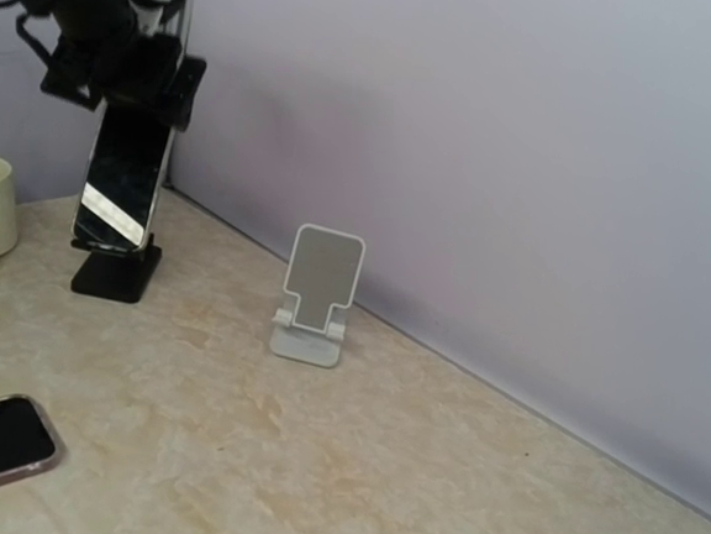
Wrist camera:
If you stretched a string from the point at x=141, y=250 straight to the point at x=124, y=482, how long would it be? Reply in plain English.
Somewhere around 248 mm.
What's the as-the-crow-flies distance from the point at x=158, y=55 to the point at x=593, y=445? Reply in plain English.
540 mm
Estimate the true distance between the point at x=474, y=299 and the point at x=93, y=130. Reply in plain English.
Approximately 552 mm.
